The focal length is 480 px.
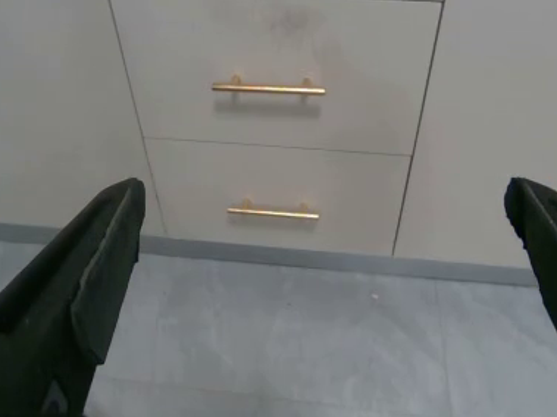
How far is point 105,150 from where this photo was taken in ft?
2.55

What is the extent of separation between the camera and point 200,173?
78.9 cm

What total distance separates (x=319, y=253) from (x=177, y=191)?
30.2cm

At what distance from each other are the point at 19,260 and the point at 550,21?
1.03 m

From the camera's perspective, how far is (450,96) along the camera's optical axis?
25.32 inches

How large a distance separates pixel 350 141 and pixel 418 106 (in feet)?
0.36

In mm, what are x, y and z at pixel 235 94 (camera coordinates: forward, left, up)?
(676, 58, 159)

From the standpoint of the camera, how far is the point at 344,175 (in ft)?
2.50

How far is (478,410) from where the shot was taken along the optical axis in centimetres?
77.3

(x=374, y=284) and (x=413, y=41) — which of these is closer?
(x=413, y=41)

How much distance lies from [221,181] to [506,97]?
44.1 centimetres

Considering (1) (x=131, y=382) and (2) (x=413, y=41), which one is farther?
(1) (x=131, y=382)

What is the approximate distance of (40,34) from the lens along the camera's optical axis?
25.42 inches

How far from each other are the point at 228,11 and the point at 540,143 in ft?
1.54

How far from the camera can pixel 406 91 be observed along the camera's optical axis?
0.65m

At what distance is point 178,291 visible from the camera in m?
0.95

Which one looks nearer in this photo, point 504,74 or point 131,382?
point 504,74

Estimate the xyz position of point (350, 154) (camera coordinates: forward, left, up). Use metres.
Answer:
(0.731, -0.110, 0.082)

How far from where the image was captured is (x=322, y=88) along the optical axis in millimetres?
633

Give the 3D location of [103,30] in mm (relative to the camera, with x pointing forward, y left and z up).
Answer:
(630, 225, 231)

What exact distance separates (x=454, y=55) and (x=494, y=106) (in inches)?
3.95
